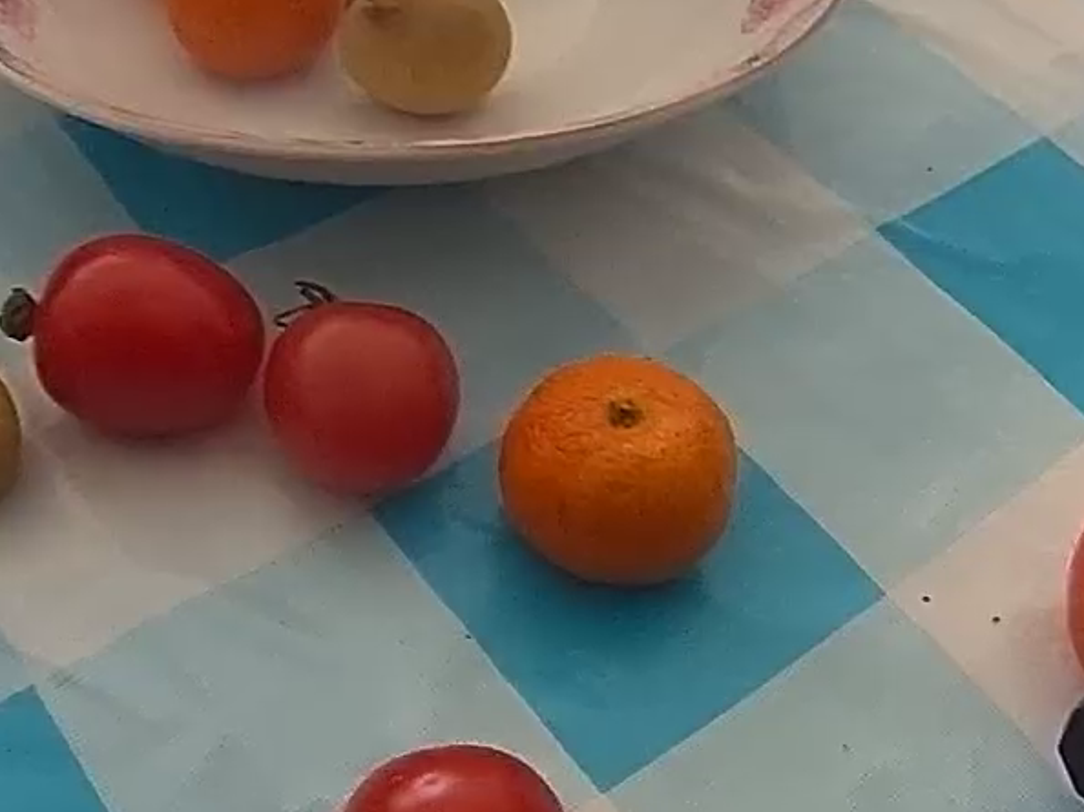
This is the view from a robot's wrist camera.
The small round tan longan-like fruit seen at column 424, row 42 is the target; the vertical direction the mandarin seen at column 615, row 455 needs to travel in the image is up.
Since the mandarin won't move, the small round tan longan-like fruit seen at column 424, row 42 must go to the right in the image to meet it.
